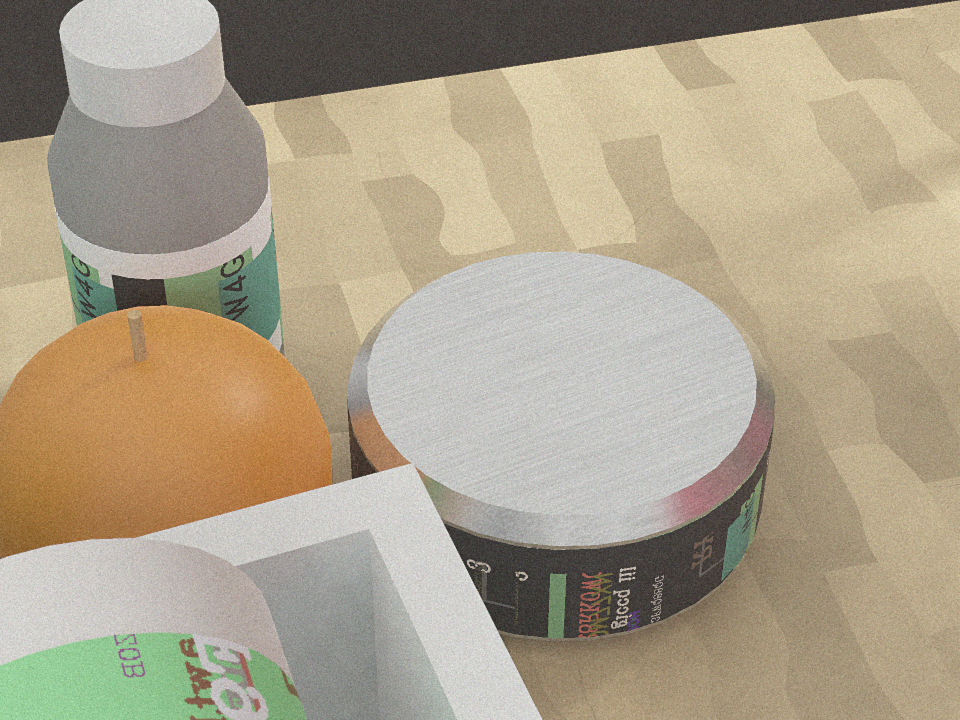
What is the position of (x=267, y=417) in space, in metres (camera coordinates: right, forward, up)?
(-0.038, 0.340, -0.010)

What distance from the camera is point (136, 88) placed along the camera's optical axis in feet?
1.15

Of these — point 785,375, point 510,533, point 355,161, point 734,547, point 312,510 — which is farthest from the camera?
point 355,161

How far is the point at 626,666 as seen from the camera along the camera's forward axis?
364 millimetres

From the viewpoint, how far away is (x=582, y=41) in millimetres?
714

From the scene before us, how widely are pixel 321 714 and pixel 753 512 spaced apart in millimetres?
104

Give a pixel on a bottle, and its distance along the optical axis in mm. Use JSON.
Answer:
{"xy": [161, 169], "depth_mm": 360}

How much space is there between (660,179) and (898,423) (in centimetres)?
10.0

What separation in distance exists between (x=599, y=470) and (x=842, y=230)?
0.14m

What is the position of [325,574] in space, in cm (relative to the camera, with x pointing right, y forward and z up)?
(-2.4, 29.1, -3.3)

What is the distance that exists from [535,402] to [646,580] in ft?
0.13

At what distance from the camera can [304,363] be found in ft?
1.41

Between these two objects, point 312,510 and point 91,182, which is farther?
point 91,182

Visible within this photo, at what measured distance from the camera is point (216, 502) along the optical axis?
1.084 ft

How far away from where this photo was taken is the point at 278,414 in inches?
13.46

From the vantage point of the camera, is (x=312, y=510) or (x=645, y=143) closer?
(x=312, y=510)

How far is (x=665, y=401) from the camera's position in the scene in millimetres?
368

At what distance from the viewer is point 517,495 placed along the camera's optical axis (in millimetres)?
349
